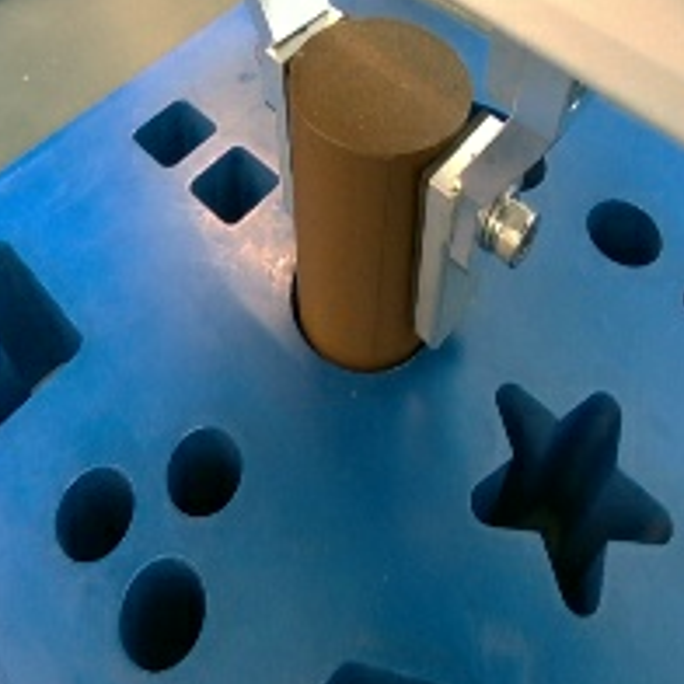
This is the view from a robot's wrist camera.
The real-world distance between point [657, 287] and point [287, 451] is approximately 11.2 cm.
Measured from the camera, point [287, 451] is 13.3 cm away.
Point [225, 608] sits 11.6 cm from the camera.
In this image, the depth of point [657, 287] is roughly 15.6 cm.
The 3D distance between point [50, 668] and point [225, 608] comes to 3.7 cm.
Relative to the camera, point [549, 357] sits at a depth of 14.5 cm.
